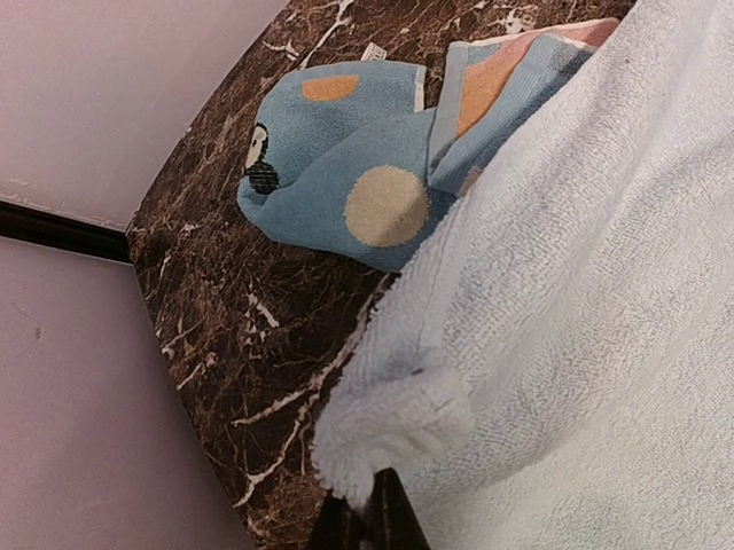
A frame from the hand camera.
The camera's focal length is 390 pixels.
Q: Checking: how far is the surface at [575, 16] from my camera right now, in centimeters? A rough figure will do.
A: Around 19 cm
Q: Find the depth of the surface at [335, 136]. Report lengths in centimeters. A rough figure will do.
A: Around 24 cm
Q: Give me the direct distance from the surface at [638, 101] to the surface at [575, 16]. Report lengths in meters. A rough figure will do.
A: Around 0.10 m
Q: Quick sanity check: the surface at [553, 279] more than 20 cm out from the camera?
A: No
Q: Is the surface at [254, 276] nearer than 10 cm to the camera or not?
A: No
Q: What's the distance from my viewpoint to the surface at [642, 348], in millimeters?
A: Around 143 mm
